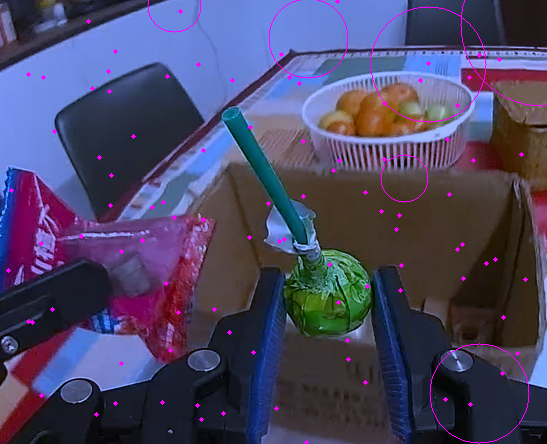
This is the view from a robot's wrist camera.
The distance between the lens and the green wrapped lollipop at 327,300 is 4.3 inches.
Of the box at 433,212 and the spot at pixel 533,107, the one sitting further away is the spot at pixel 533,107.
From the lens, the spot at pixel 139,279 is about 5.1 inches away.
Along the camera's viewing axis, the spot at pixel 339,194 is 12.7 inches out.
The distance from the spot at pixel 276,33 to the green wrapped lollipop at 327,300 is 84.2 inches.
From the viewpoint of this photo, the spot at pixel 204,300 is 12.9 inches away.
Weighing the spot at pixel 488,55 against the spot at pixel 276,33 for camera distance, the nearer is the spot at pixel 488,55.
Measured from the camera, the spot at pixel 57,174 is 42.6 inches away.
